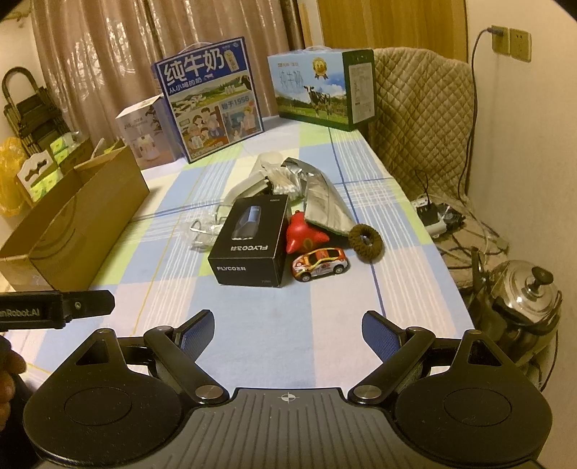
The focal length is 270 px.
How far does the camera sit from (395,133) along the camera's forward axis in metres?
0.735

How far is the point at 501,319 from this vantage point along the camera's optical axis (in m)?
0.397

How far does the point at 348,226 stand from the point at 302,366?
18.0 cm

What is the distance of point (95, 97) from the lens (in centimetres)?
131.4

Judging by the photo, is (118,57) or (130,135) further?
(118,57)

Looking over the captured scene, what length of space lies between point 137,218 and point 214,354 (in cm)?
37.6

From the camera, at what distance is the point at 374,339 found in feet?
0.357

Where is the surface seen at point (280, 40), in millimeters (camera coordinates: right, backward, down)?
(-43, -1162, -1155)

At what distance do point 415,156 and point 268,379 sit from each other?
0.834m

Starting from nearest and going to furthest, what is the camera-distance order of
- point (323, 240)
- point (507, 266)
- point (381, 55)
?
point (323, 240) → point (507, 266) → point (381, 55)

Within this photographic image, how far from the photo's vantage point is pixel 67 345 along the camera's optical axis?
0.941ft

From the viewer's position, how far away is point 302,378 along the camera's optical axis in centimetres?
22.8

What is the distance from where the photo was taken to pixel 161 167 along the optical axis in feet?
2.171

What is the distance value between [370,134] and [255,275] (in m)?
0.653

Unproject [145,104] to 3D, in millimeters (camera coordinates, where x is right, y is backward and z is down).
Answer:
(-370, -556, -376)

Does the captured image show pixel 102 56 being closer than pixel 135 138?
No

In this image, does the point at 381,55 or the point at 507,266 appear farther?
the point at 381,55

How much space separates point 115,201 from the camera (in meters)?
0.448

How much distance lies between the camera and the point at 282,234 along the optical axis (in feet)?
1.065

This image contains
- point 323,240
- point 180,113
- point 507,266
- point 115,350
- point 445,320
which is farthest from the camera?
point 180,113

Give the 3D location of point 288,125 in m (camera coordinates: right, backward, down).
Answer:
(0.001, -0.697, -0.344)

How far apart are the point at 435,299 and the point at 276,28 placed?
5.056ft

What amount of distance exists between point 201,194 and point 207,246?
16.7 centimetres
